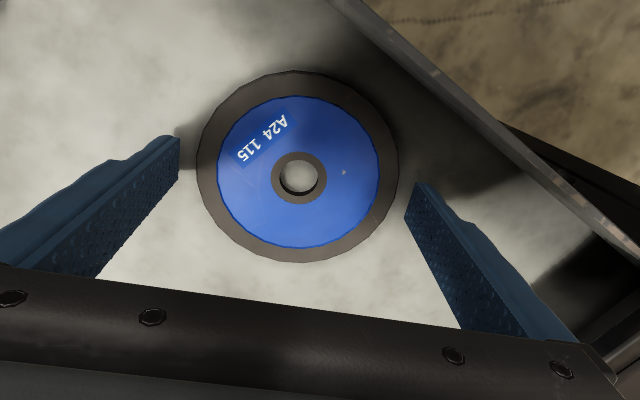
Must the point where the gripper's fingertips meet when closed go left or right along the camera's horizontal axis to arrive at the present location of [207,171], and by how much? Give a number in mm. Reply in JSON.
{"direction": "left", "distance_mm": 50}

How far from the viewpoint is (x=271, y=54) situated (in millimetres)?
189

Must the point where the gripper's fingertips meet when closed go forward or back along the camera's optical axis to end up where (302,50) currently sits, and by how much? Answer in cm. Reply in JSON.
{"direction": "back", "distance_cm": 1.9}

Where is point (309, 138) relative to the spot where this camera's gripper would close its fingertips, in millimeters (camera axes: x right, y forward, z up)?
(6, -7, 22)

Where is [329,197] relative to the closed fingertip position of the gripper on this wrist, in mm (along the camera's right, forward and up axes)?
(17, 8, -10)

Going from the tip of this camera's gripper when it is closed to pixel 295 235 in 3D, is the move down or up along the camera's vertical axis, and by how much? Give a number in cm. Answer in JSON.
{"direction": "down", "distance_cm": 3.2}

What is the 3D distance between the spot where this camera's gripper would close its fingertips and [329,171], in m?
0.018

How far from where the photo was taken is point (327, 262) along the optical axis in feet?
0.793

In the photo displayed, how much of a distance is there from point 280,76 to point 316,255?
10.8cm

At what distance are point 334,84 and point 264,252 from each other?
10.8 centimetres

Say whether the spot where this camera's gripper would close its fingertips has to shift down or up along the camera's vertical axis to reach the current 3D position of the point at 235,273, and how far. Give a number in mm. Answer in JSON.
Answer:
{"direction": "down", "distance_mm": 59}

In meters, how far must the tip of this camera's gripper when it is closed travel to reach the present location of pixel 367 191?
0.040

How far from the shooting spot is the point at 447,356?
74 millimetres

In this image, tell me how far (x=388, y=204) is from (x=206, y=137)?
0.357 feet

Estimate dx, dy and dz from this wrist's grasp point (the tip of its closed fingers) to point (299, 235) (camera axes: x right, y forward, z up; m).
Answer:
(0.000, 0.018, -0.032)

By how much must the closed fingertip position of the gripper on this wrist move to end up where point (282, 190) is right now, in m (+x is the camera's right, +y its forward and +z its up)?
(-0.009, 0.006, -0.006)

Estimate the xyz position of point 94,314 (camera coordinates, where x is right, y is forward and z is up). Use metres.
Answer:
(-0.040, 0.066, -0.020)

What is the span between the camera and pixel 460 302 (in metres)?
0.141

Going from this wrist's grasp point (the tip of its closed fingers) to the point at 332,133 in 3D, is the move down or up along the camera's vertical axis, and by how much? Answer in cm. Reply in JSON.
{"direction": "up", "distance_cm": 2.5}

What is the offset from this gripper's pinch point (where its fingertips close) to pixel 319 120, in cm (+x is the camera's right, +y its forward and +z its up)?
(1.2, -1.0, 3.1)
